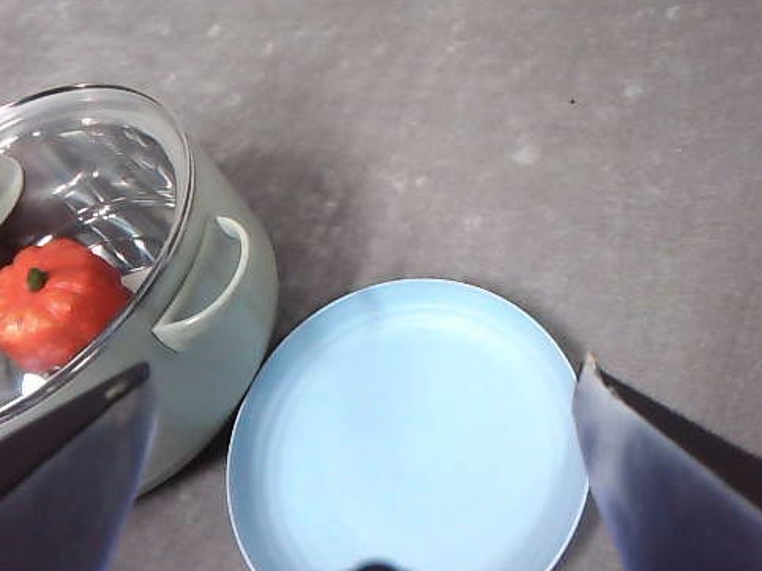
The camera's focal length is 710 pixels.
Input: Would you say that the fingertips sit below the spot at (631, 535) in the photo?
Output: no
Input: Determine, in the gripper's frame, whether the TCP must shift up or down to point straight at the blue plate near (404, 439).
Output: down
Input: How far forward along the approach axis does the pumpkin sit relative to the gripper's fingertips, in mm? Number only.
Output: 254
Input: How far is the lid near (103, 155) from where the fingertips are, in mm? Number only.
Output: 399
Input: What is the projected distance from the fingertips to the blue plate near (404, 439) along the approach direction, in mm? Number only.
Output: 222
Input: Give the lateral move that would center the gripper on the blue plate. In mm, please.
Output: right by 23
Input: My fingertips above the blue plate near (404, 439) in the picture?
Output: yes
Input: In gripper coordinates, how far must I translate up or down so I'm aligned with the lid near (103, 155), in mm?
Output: down by 46
